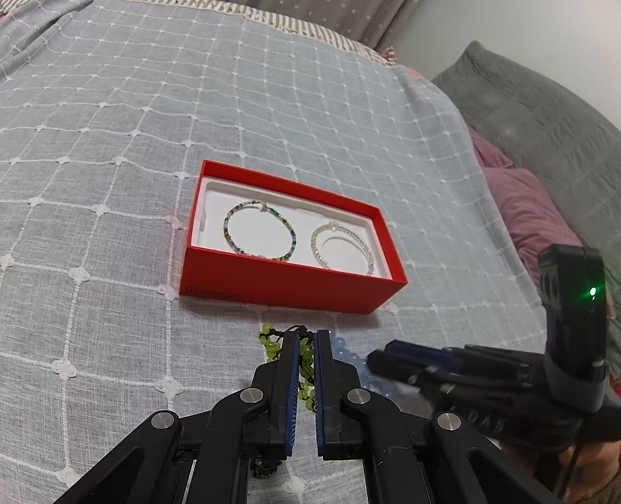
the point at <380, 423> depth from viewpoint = 6.5 centimeters.
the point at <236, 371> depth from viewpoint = 17.9 centimeters.
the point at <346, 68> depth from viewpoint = 68.5 centimeters.
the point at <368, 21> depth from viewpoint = 165.6 centimeters.
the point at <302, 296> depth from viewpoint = 22.3 centimeters.
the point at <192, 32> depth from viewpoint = 51.2 centimeters.
